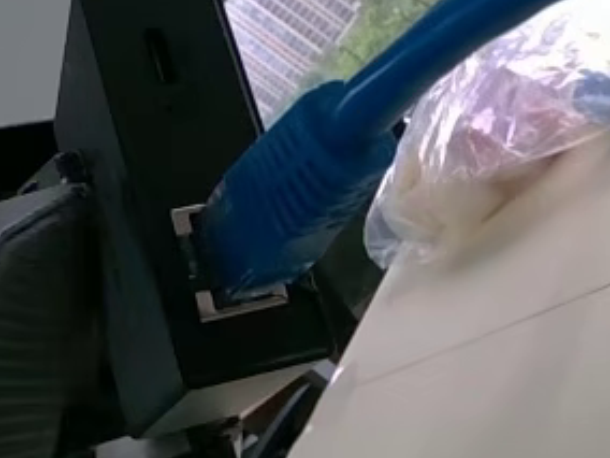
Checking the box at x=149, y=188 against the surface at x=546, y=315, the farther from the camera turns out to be the surface at x=546, y=315.
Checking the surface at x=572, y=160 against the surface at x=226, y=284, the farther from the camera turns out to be the surface at x=572, y=160.
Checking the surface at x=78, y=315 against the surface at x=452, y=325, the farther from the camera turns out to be the surface at x=452, y=325.
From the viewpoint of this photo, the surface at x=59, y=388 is 8.8 cm away.
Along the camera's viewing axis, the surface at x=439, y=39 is 7.3 cm out.
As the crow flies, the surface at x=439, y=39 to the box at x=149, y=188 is 4.7 cm.
